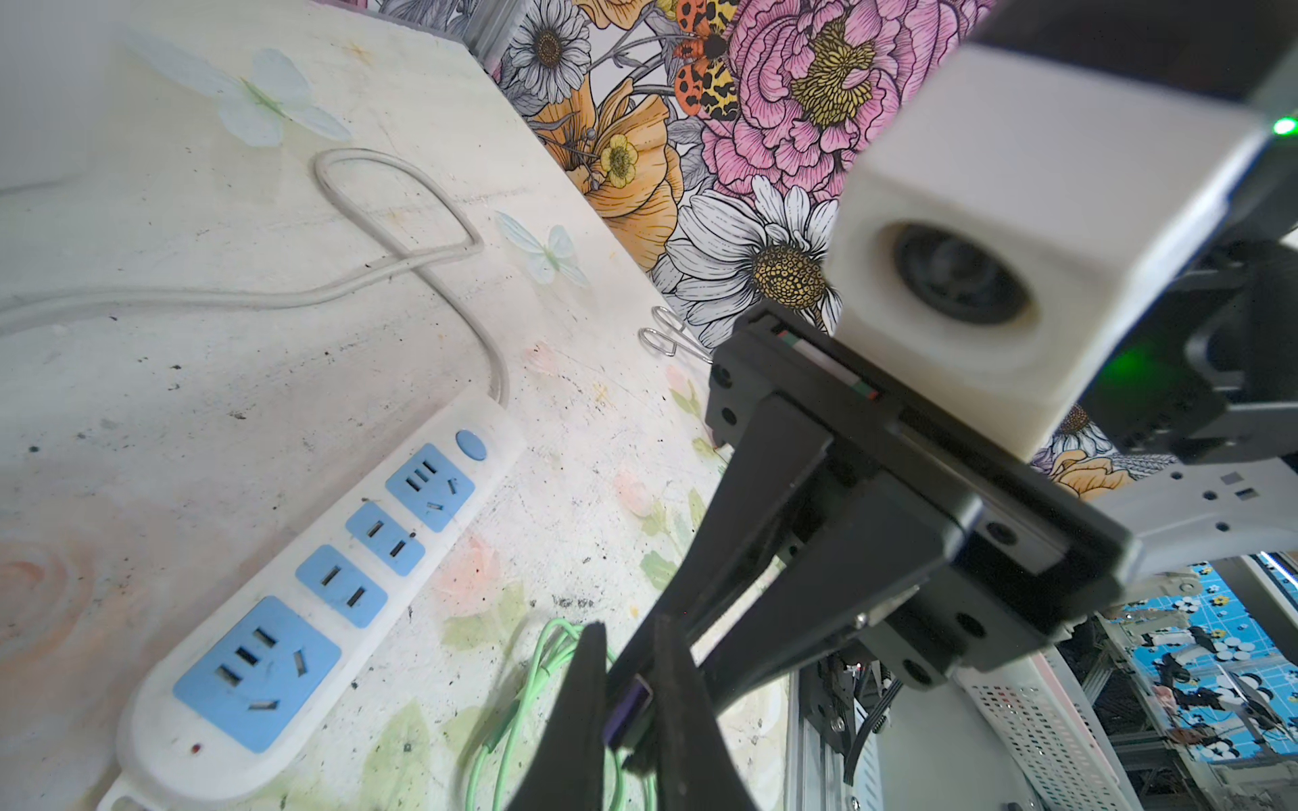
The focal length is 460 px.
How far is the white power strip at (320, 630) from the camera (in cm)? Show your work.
True size ≈ 5.1 cm
Opposite edges: (262, 569), (359, 671)
Size in the image = √((359 - 262)² + (671 - 569)²) = 141 px
Depth = focal length × true size / size in the image = 460 × 5.1 / 141 = 16.6 cm
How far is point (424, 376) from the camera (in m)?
0.30
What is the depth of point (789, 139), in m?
0.58
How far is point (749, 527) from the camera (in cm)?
11.0
